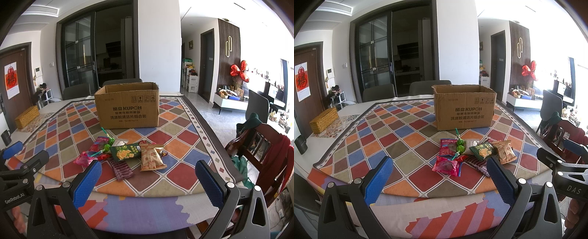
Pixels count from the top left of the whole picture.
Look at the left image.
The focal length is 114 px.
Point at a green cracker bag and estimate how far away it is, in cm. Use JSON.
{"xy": [125, 152], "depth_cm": 29.6}
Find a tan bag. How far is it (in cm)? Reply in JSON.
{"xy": [151, 157], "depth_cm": 27.4}
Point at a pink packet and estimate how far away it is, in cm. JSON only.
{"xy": [84, 159], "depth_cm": 26.5}
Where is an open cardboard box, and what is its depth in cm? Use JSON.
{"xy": [128, 107], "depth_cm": 38.9}
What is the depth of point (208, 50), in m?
2.472
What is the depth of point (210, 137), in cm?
38.0
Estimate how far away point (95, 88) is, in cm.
170.5
